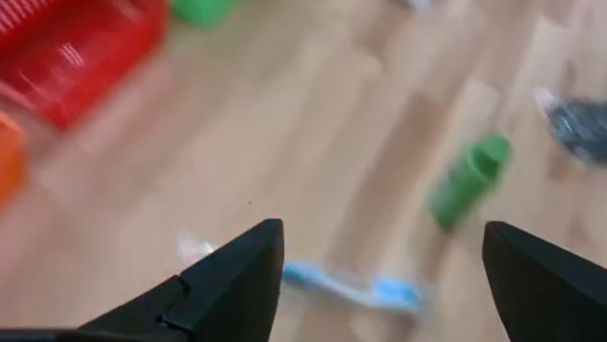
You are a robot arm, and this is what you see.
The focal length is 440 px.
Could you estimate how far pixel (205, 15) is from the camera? 17.0 in
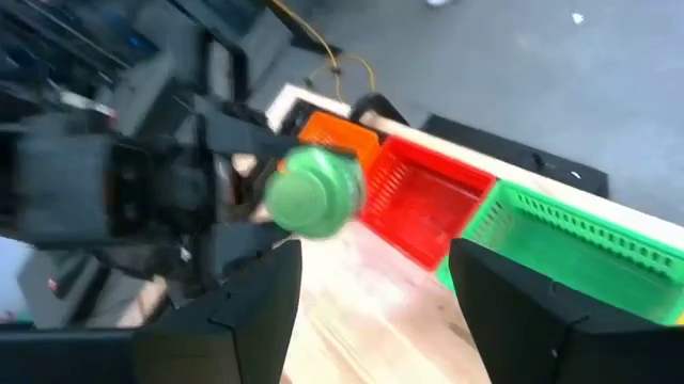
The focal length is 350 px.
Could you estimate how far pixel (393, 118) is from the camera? 22.0 in
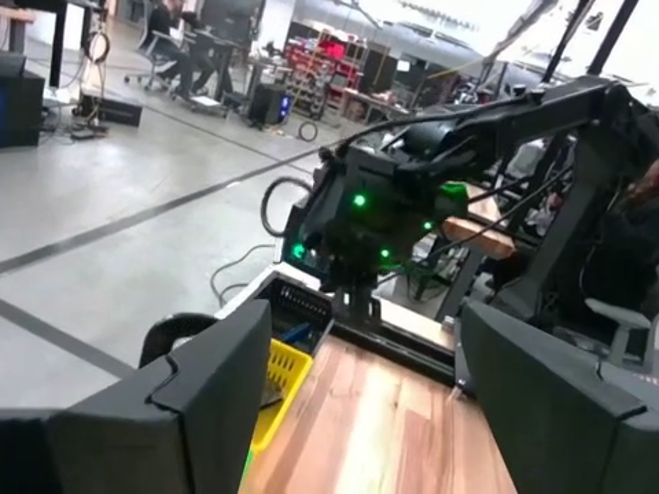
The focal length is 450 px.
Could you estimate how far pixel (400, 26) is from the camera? 168.6 in
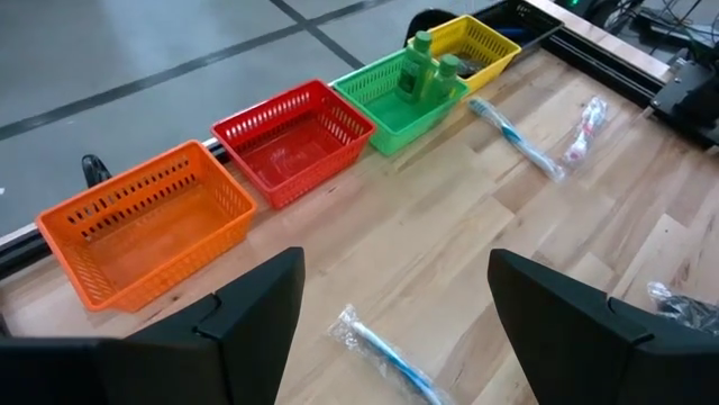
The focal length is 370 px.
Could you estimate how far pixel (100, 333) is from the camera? 12.2 in
